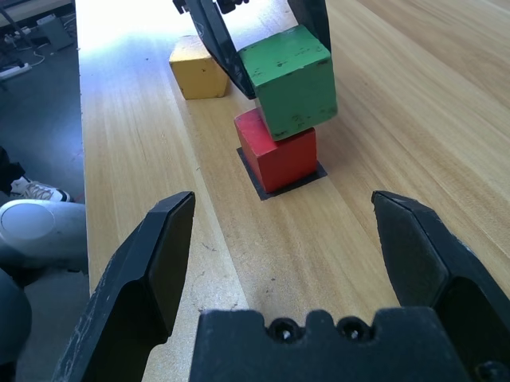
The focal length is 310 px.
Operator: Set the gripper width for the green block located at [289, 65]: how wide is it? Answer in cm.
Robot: roughly 3.9 cm
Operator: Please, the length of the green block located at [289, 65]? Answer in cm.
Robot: roughly 5.6 cm
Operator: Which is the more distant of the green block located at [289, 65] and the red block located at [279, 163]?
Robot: the red block
